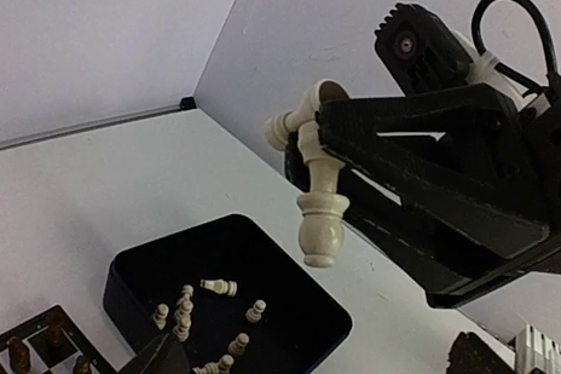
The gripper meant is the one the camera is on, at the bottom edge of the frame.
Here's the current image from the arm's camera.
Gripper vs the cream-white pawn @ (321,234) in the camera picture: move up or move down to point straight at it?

That's a move up.

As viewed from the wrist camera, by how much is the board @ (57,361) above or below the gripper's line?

0.169m down in the tool frame.

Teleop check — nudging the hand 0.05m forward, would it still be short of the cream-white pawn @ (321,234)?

no

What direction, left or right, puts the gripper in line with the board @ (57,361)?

Confirmed: left.

